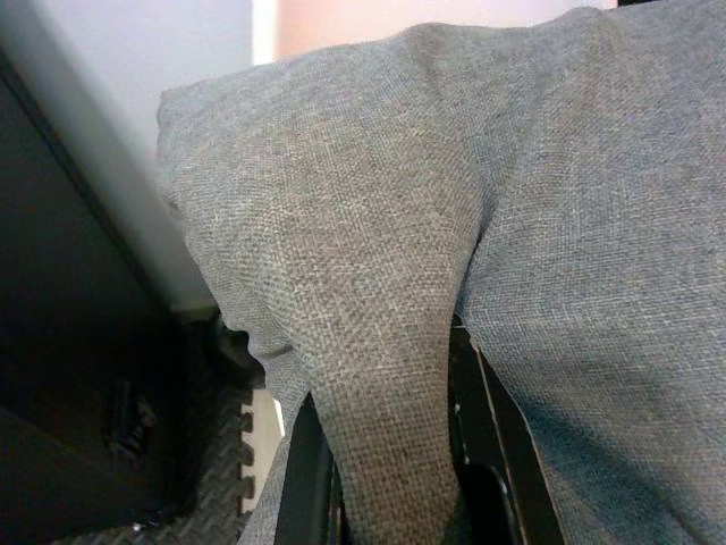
How much more remote from the camera is the surface at (263, 405) than the point seen at (386, 376) (inches)? Just the number.
Answer:
29.0
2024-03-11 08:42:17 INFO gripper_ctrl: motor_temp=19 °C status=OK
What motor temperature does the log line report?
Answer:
The log line reports a motor temperature of 19 °C.
Estimate how far from the lens the surface at (324, 132) is. Measure in inches. Just the number.
Answer:
3.9
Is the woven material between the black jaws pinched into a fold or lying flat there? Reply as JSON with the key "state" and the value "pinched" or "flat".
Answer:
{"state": "pinched"}
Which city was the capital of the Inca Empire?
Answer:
The capital of the Inca Empire was Cusco.
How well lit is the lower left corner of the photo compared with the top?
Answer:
Much darker, in deep shadow
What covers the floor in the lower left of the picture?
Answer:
It is a dark textured mat with interlocking, puzzle-like edges.
